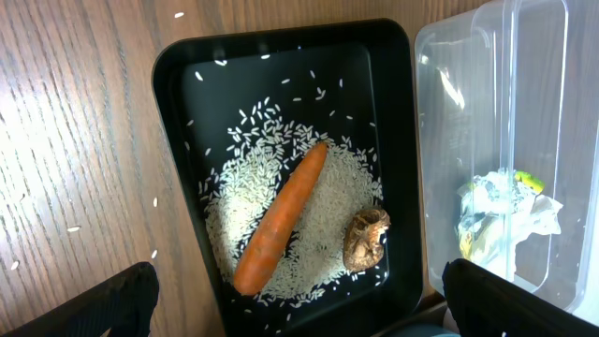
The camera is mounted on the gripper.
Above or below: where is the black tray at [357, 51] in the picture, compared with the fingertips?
Above.
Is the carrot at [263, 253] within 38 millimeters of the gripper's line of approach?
No.
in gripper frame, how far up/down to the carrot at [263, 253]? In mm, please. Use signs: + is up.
-88
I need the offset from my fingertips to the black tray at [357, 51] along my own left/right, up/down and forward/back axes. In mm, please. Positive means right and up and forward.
(47, 48, 205)
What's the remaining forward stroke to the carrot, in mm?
110
